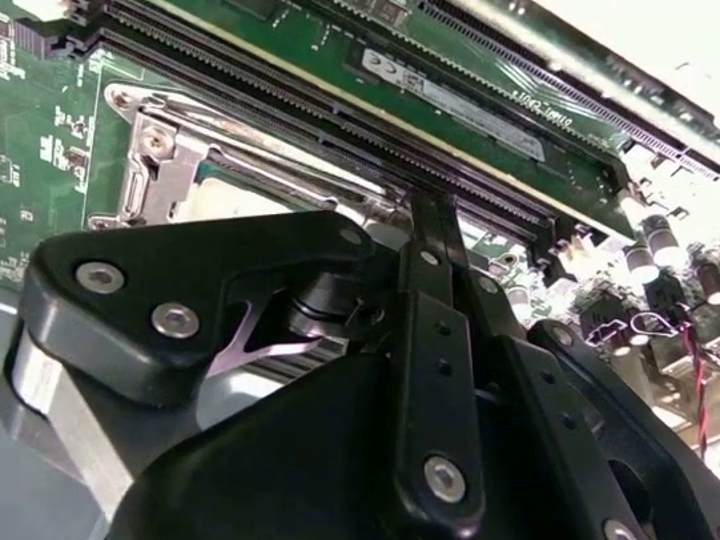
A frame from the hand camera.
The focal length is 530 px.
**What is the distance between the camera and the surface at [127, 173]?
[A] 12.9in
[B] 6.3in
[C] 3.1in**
B

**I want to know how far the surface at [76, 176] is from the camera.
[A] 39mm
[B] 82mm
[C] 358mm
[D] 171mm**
D

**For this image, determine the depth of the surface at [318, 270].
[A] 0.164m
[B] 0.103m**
B

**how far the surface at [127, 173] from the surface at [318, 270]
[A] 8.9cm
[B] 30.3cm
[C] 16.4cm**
A

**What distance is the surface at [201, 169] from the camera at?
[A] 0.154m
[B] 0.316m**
A

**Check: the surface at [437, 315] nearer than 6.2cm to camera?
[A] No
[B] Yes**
A

